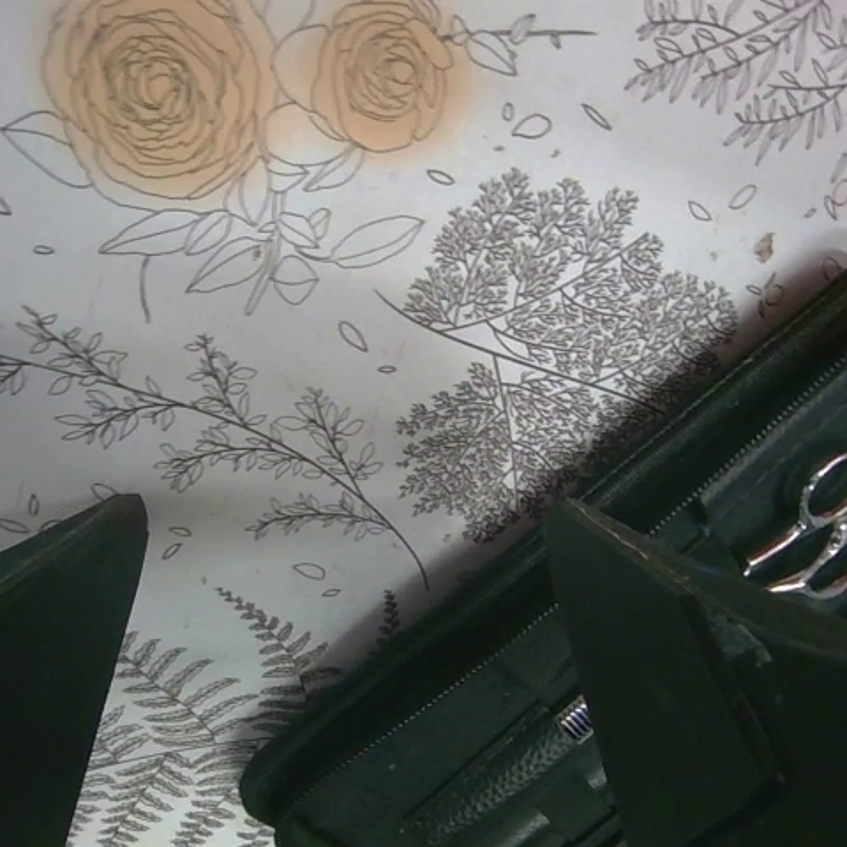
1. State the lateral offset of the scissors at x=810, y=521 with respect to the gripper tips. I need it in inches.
right by 5.1 in
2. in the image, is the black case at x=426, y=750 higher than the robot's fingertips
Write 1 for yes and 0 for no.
0
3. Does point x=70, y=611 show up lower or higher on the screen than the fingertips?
lower
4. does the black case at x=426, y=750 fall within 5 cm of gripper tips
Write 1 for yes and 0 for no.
0
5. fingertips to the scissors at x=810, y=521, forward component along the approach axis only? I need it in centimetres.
2.1 cm
